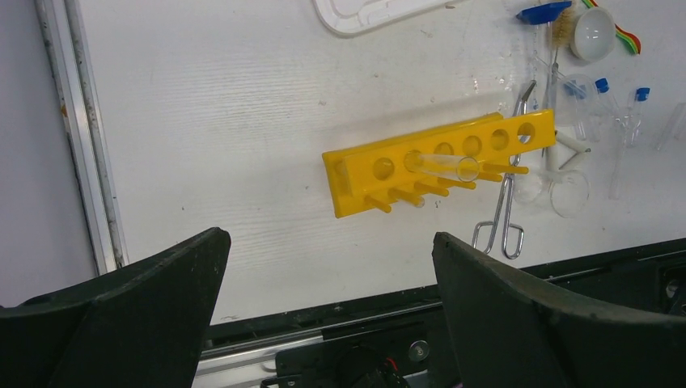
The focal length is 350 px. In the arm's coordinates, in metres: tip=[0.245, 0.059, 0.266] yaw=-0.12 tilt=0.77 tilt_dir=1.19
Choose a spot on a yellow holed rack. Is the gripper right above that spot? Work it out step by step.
Yellow holed rack: pixel (372, 181)
Going straight down, the gripper lands at: (284, 181)
Error right in the image: about 0.076 m
Error up in the image: about 0.007 m
Image right, in the arm's axes = (cos(yaw), sin(yaw)) = (cos(-0.12), sin(-0.12)) = (0.993, -0.120)
Image up, in the arm's axes = (-sin(yaw), cos(yaw)) = (0.120, 0.993)
Move = error right * image right + error up * image up = 0.076 * (0.993, -0.120) + 0.007 * (0.120, 0.993) = (0.076, -0.002) m
New position = tip + move = (0.245, 0.059) + (0.076, -0.002) = (0.321, 0.057) m
Distance to move = sqrt(0.076^2 + (-0.002)^2) = 0.076 m
Lined up (within 0.02 m)? 0.076 >= 0.02, so no
